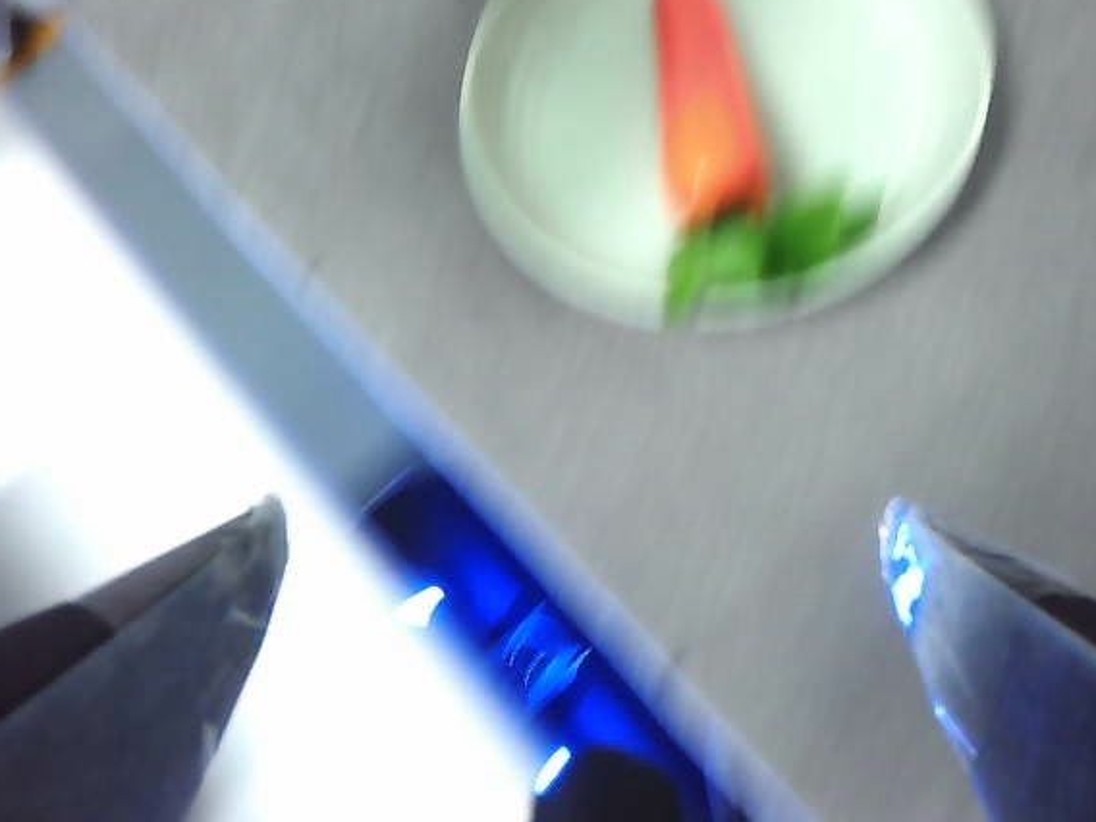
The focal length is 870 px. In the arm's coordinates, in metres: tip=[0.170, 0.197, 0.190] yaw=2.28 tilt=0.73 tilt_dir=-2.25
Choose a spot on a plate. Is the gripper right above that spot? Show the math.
Plate: pixel (888, 31)
Where the gripper would land: (670, 606)
Offset right in the picture ≈ 0.090 m
Offset up in the picture ≈ 0.214 m
Picture right, in the arm's axes = (cos(yaw), sin(yaw)) = (cos(2.28), sin(2.28)) = (-0.651, 0.759)
Picture up, in the arm's axes = (-sin(yaw), cos(yaw)) = (-0.759, -0.651)
Move = offset right * picture right + offset up * picture up = 0.090 * (-0.651, 0.759) + 0.214 * (-0.759, -0.651) = (-0.221, -0.071) m
Target = tip + move = (0.170, 0.197) + (-0.221, -0.071) = (-0.051, 0.126) m
Length of the move = sqrt((-0.221)^2 + (-0.071)^2) = 0.232 m
Lined up (within 0.02 m)? 0.232 >= 0.02, so no
